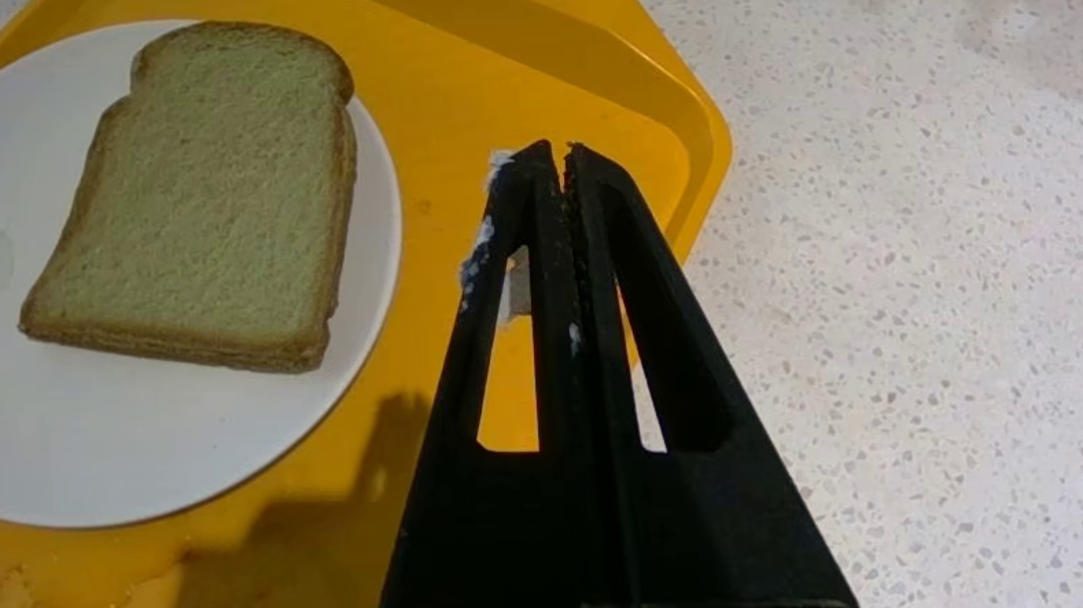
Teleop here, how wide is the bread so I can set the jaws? 10.3 cm wide.
